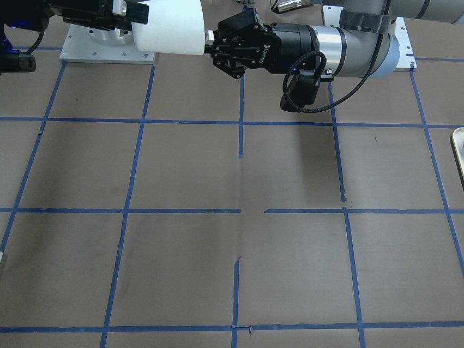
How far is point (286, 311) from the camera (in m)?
0.752
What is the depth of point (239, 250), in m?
0.805
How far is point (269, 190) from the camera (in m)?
0.883
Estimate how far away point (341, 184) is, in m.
0.900
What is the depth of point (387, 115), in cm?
99.9
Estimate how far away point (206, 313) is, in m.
0.742
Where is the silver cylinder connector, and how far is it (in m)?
(299, 1), 1.185 m
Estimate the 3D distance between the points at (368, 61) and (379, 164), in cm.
39.6
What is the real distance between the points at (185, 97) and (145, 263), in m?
0.434
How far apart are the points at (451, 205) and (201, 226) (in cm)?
57.3
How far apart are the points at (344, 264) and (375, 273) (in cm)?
6.6
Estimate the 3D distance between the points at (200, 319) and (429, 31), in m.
1.027
